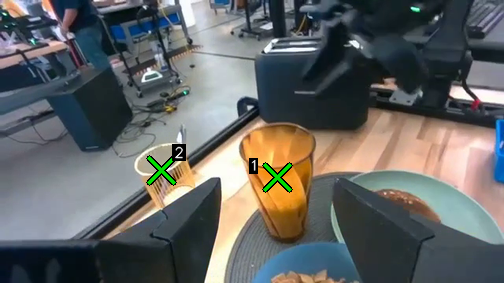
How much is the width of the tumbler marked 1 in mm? 75 millimeters
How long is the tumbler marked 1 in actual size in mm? 155 millimeters
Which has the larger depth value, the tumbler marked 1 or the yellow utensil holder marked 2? the yellow utensil holder
